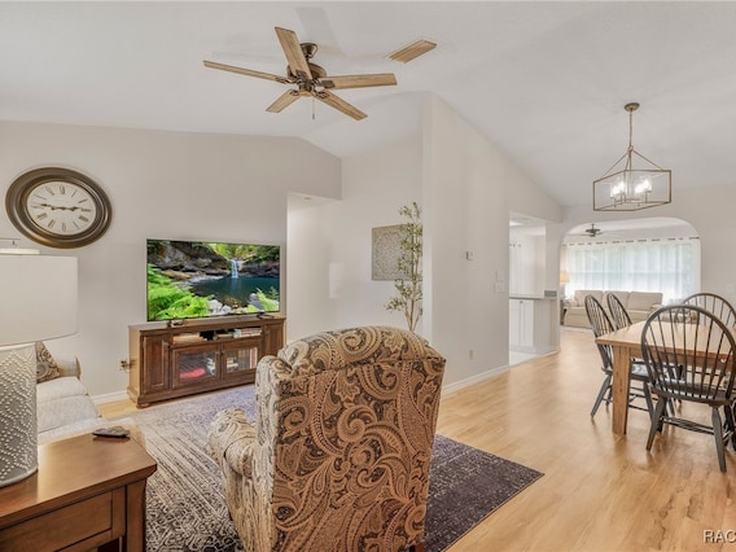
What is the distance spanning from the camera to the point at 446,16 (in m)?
2.61

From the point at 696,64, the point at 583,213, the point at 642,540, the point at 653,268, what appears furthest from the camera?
the point at 653,268

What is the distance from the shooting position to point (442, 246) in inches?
159

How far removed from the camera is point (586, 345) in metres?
6.75

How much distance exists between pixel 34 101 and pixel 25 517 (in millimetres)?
3373

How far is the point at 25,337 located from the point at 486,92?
13.0ft

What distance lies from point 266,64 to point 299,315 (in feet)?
14.2

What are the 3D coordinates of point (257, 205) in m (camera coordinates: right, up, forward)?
(-1.31, 0.84, 4.77)

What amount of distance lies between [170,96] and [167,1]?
1256mm

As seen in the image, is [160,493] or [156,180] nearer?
[160,493]

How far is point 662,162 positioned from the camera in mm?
4706

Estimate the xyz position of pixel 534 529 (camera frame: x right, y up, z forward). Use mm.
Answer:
(833, -1264, 1929)

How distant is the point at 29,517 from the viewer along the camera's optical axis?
1050 mm

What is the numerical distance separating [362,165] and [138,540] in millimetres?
4958

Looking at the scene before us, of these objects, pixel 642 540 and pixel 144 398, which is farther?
pixel 144 398

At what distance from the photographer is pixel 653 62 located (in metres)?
3.13

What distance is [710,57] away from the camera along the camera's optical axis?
300 cm

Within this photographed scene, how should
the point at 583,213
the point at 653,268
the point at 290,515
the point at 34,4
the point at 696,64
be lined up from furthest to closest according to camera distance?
the point at 653,268 > the point at 583,213 > the point at 696,64 > the point at 34,4 > the point at 290,515

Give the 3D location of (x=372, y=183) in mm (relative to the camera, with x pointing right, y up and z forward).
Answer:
(72, 1271, 5413)

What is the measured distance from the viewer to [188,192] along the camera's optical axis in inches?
168

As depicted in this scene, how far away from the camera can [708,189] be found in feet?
16.5

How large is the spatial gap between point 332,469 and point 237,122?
3.83 metres

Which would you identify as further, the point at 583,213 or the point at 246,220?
the point at 583,213
